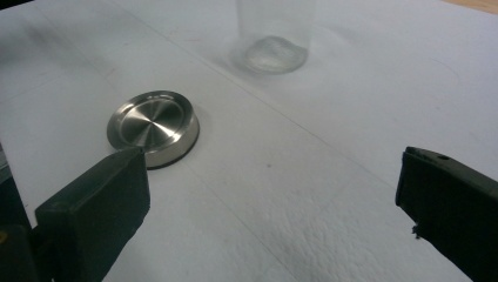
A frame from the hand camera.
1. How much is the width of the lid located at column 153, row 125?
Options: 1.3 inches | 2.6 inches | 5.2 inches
2.6 inches
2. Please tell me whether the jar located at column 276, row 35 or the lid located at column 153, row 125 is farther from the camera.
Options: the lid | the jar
the jar
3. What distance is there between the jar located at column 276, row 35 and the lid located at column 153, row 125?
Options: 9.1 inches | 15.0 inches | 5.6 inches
5.6 inches
